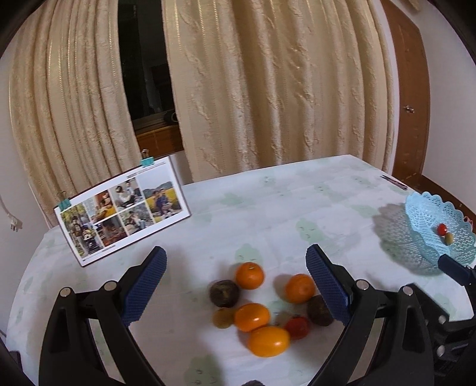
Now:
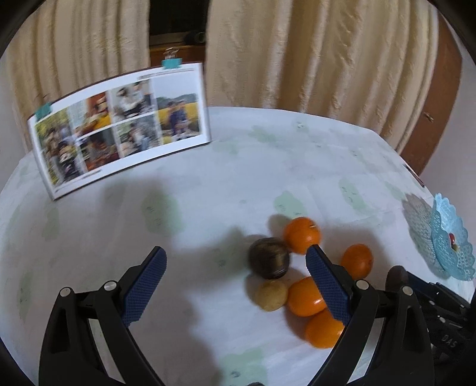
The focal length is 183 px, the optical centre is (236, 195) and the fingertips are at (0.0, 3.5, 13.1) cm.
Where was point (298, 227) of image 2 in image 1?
[241, 270]
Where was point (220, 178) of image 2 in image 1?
[196, 243]
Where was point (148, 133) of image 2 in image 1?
[143, 216]
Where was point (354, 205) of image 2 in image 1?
[310, 239]
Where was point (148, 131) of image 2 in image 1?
[143, 215]
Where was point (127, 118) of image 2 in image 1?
[126, 208]
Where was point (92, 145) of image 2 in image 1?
[106, 228]
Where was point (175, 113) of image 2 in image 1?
[159, 199]
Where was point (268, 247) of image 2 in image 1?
[218, 286]
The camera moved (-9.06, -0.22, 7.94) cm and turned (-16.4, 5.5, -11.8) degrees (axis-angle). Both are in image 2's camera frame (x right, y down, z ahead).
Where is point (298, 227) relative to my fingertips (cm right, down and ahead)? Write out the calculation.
In image 1: (241, 270)
Lens distortion: small
Corrected for the turn = (241, 270) rotated by (16.4, -5.5, 11.8) degrees = (214, 212)
Disparity in x = 214 - 298 = -84 px
Pixels from centre = 214 - 236 = -22 px
Depth = (focal length * move right - pixels from centre * move ahead) / disparity = (183 * (-9.06) - (-22) * 7.94) / (-84) = (-1657.98 - (-174.68)) / (-84) = -1483.3 / (-84) = 17.7 cm
Right of the camera ~ 6.3 cm
Down from the camera ~ 3.2 cm
Offset = (right, down, depth) - fingertips = (6.3, 3.2, 17.7) - (0.0, 3.5, 13.1) = (6.3, -0.3, 4.6) cm
Between the fingers? no
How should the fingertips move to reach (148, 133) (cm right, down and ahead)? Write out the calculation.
In image 1: (143, 216)
Lens distortion: too large to triangulate
Depth ~ 24.1 cm
Right of the camera ~ -13.2 cm
Down from the camera ~ -9.3 cm
Offset = (right, down, depth) - fingertips = (-13.2, -9.3, 24.1) - (0.0, 3.5, 13.1) = (-13.2, -12.8, 11.0) cm
Between the fingers? no
